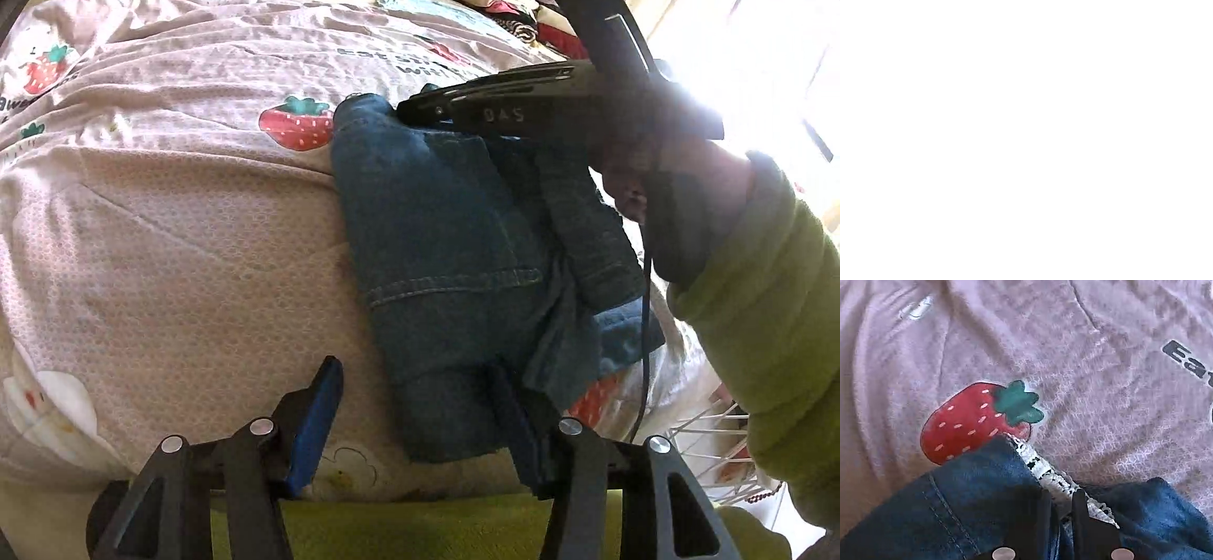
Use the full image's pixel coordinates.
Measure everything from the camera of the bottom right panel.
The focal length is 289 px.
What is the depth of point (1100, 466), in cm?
15.2
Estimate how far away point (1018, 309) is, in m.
0.222
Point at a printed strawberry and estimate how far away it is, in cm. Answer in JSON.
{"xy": [975, 424], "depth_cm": 16.0}
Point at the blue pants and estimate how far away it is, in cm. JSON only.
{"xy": [985, 507], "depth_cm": 11.0}
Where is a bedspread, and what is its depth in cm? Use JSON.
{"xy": [1060, 320], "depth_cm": 21.6}
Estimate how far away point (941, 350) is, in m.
0.194
